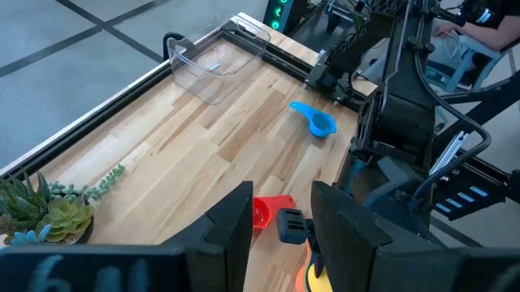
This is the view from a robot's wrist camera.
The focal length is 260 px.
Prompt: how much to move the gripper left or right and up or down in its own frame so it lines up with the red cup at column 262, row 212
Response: 1.1 centimeters left and 24.3 centimeters down.

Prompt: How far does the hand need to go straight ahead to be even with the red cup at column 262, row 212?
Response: 34.9 centimeters.

